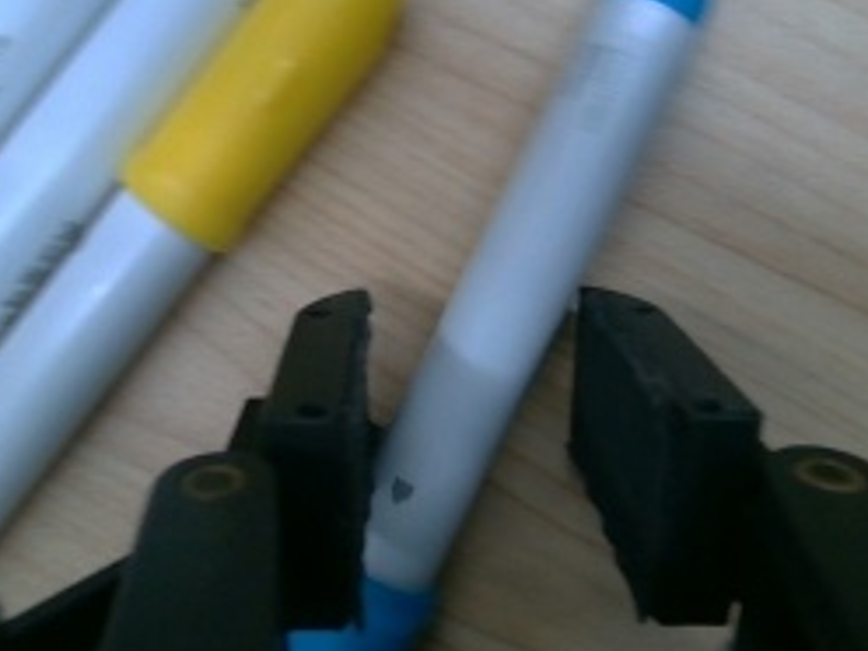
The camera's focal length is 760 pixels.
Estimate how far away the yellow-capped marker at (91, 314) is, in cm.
9.5
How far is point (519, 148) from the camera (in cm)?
11.1
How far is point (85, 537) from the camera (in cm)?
11.4
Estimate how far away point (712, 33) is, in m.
0.109
